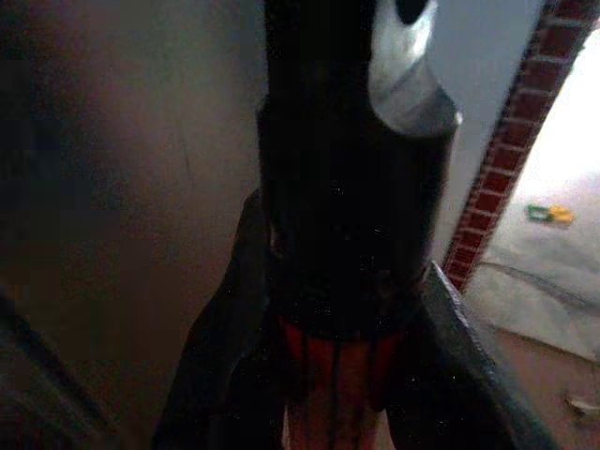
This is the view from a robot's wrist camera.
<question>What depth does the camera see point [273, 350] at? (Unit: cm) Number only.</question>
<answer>6.2</answer>
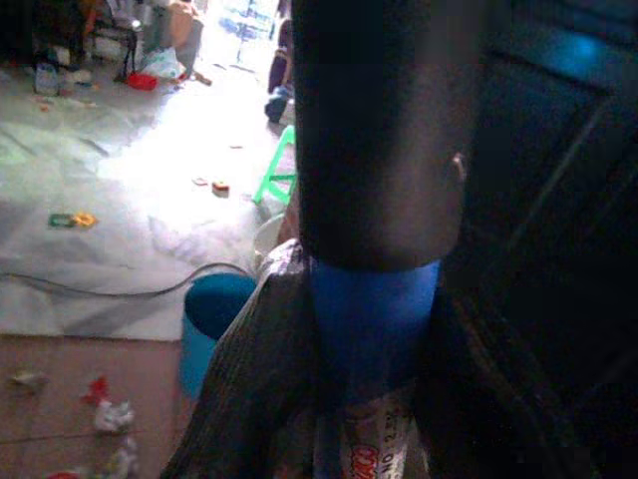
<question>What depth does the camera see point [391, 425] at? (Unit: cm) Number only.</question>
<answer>7.8</answer>
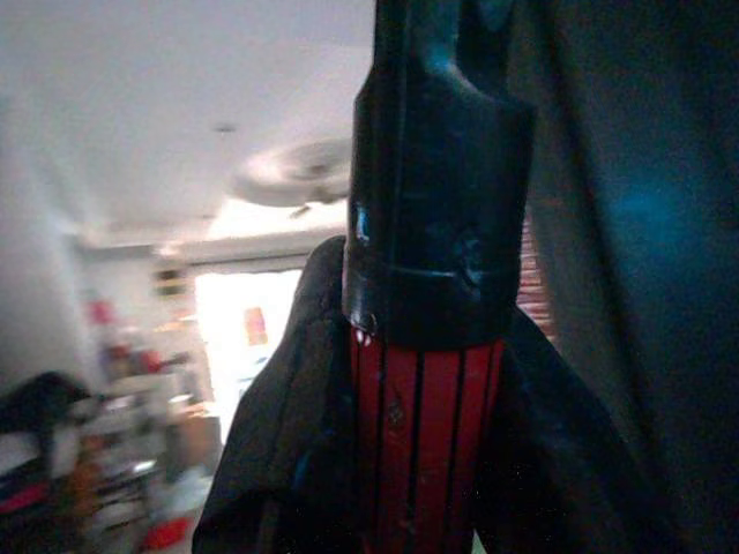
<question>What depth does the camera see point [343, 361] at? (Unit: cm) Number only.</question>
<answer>6.2</answer>
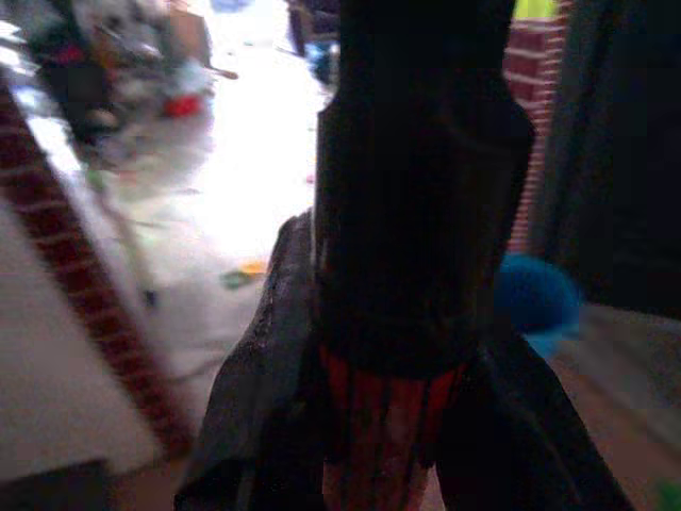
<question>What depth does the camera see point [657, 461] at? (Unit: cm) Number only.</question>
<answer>85.7</answer>
